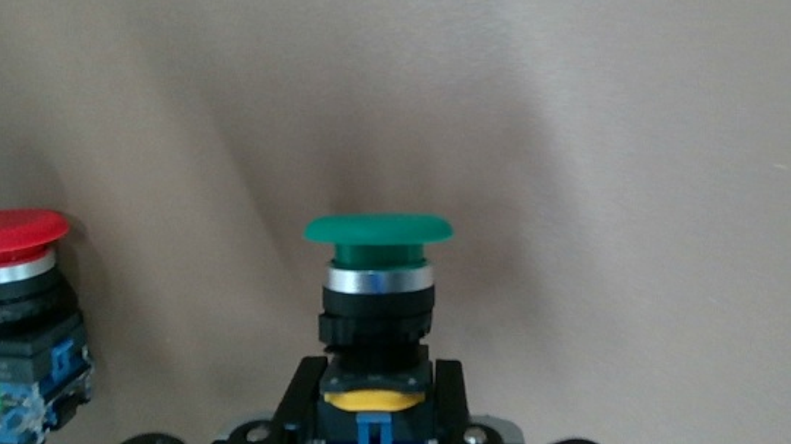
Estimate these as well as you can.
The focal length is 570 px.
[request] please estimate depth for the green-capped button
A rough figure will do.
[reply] approx. 0.13 metres
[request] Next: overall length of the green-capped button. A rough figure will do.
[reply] approx. 0.03 metres
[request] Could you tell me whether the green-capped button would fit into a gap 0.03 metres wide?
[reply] yes
